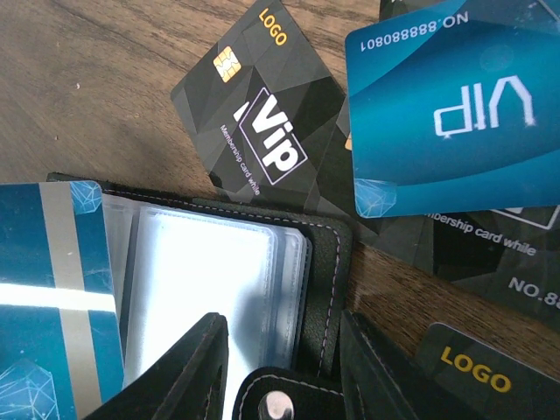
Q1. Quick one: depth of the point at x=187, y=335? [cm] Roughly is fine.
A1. Estimated at 8 centimetres.

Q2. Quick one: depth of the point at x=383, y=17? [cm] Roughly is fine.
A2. Estimated at 10 centimetres.

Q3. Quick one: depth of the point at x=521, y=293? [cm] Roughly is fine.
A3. Estimated at 8 centimetres.

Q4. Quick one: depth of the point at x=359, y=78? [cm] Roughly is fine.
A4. Estimated at 10 centimetres.

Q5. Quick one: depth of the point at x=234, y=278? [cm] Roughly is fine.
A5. Estimated at 10 centimetres.

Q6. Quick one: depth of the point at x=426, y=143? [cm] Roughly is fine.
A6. Estimated at 9 centimetres.

